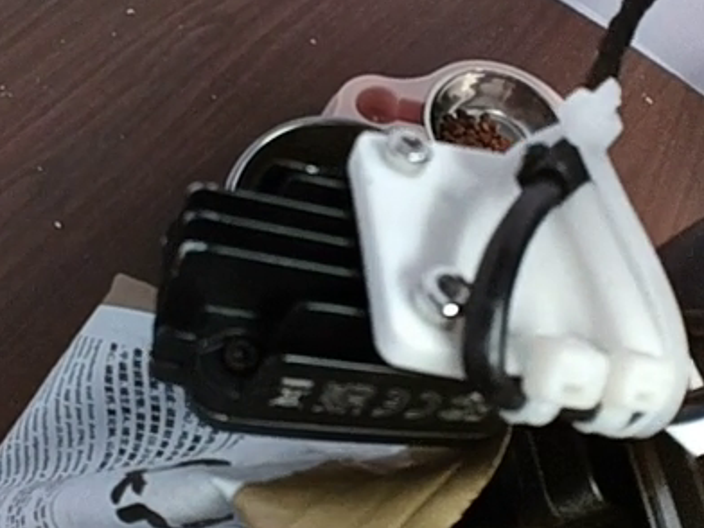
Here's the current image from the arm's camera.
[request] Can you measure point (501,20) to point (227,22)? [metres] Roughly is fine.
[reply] Approximately 0.27 meters.
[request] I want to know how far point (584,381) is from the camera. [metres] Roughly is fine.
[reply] Approximately 0.06 meters.
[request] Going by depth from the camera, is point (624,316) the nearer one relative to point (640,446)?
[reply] Yep.
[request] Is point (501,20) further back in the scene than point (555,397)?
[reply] Yep.
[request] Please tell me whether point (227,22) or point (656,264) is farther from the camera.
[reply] Point (227,22).
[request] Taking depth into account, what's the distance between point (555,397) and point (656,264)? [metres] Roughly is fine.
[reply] Approximately 0.03 meters.
